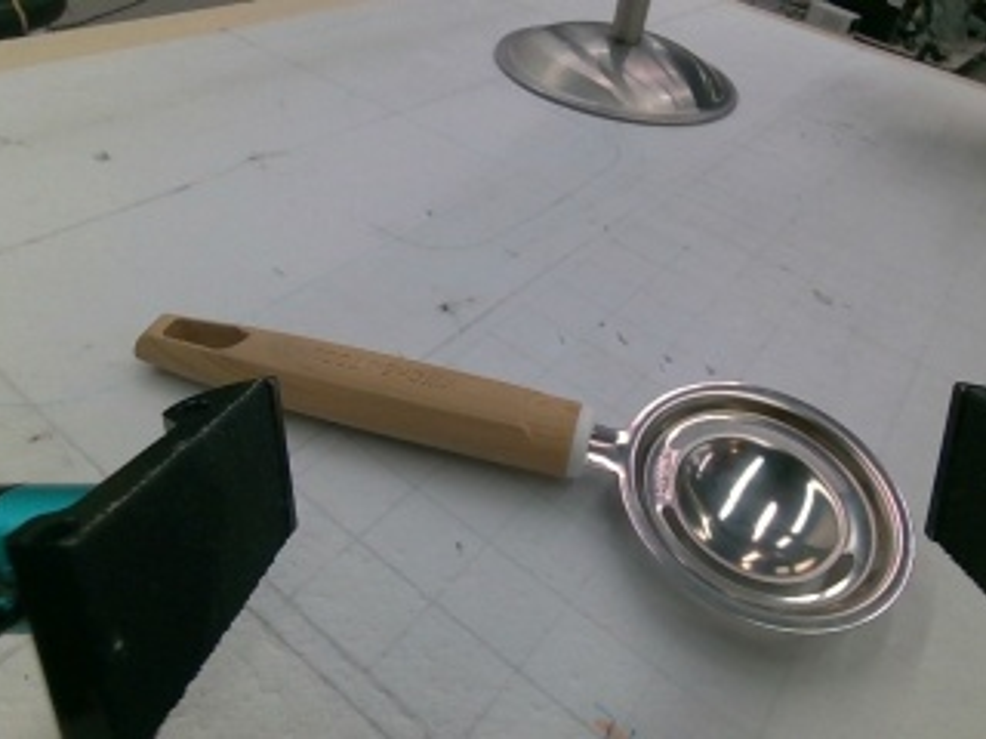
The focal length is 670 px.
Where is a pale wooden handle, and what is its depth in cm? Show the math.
Location: (445, 407)
Edge pixels: (142, 335), (585, 443)
Size in the image = √((585 - 142)² + (443 - 335)²) = 456 px
Real size ≈ 12.0 cm
Depth = focal length × real size / size in the image = 670 × 12.0 / 456 = 17.6 cm
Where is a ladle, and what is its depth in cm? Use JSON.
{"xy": [762, 500], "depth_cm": 17.0}
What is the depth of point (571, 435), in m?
0.17
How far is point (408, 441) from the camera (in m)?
0.18
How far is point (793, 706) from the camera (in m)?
0.14
